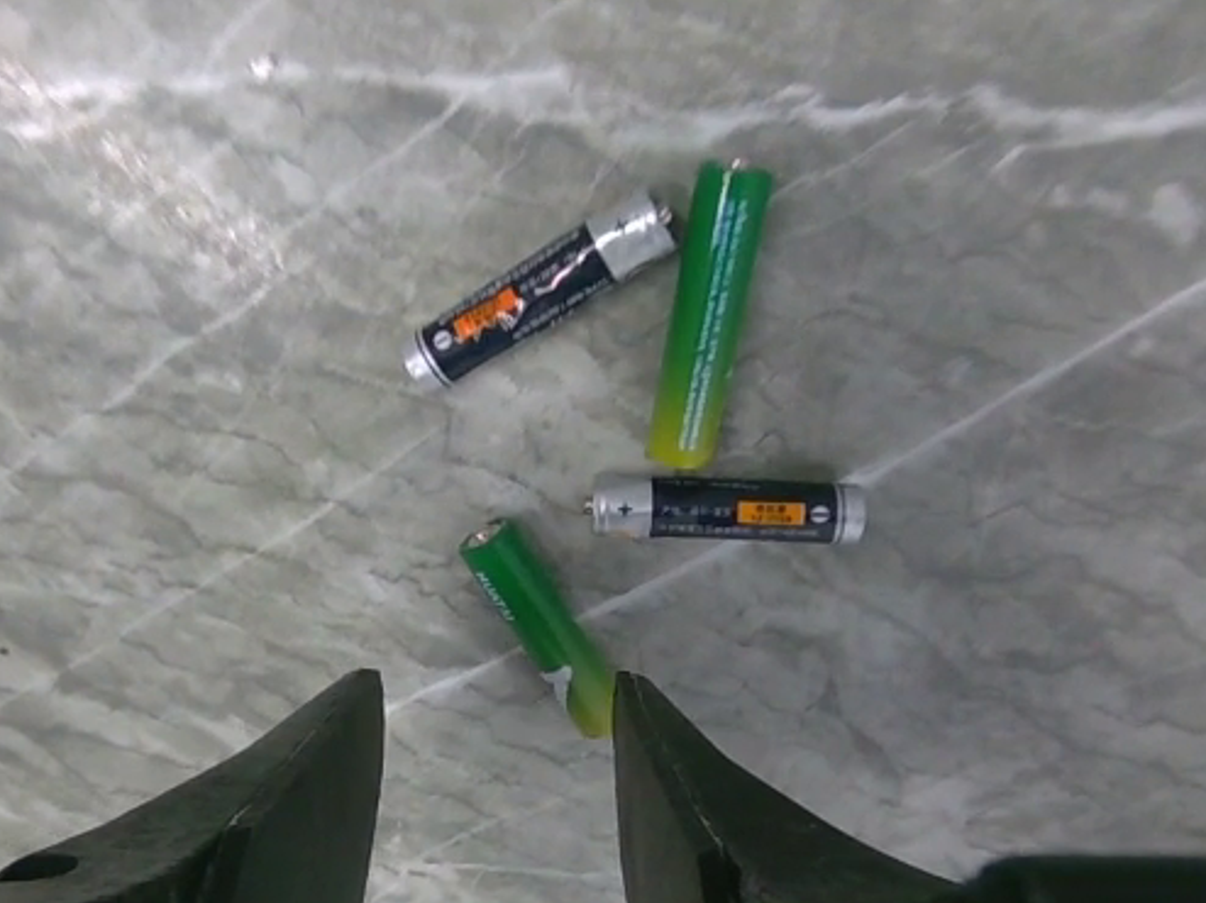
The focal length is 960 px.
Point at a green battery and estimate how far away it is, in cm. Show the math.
Pixel: (728, 215)
Opposite edges: (673, 467), (738, 161)
Apparent span = √((738 − 673)² + (467 − 161)²) = 313 px
Actual span ≈ 4.3 cm
Distance from the camera = focal length × actual span / apparent span = 960 × 4.3 / 313 = 13.2 cm
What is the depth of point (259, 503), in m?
0.165
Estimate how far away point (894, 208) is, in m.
0.135
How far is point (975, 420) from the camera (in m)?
0.149
